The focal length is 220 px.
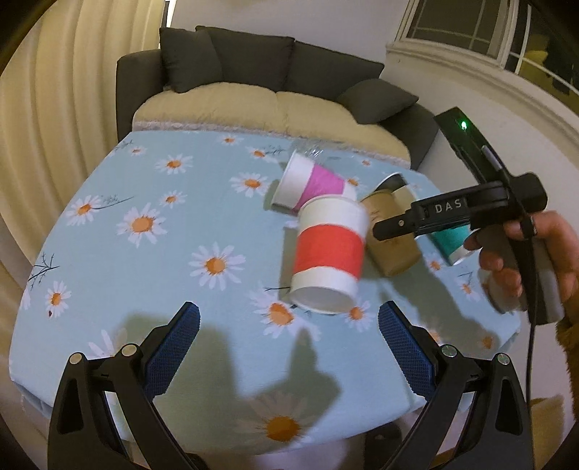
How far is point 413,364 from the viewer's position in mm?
71

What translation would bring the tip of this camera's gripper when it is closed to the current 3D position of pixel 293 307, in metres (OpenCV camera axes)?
(0.003, 0.023, 0.064)

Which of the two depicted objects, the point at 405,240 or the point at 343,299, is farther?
the point at 405,240

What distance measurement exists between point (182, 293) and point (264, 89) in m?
1.08

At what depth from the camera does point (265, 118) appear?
0.69 m

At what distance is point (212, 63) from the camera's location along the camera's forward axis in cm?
73.3

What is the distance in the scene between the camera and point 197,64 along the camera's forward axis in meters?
0.65

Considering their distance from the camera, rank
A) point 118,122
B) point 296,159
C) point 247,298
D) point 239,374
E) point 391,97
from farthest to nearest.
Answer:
point 391,97, point 118,122, point 296,159, point 247,298, point 239,374

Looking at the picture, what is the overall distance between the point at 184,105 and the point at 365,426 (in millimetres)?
890

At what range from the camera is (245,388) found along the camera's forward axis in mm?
136

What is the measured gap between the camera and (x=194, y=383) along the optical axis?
0.13m

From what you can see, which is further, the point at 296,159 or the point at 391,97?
the point at 391,97

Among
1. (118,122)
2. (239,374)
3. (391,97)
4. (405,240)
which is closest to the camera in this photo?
(239,374)

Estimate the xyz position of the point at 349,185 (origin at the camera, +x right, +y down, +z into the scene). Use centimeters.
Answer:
(7.1, -6.9, 26.1)

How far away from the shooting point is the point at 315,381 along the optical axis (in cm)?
15.1

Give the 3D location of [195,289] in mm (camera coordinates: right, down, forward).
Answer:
(-83, 41, 181)

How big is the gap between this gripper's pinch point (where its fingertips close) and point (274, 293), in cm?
7.1

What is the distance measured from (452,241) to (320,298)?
0.857 feet

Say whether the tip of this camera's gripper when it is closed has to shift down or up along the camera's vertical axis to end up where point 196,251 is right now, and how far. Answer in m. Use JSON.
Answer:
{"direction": "up", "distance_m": 0.026}

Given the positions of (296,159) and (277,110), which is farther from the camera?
(277,110)

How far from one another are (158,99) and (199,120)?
8.31 inches

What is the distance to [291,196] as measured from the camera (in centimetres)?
25.0

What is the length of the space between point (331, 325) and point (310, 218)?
0.325ft

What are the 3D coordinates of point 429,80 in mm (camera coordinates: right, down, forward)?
(696, -814, 732)

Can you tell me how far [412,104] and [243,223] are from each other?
1010 mm

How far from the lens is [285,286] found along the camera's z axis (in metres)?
0.21

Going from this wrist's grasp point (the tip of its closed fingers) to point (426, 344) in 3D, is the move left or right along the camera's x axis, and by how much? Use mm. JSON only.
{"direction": "right", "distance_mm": 55}
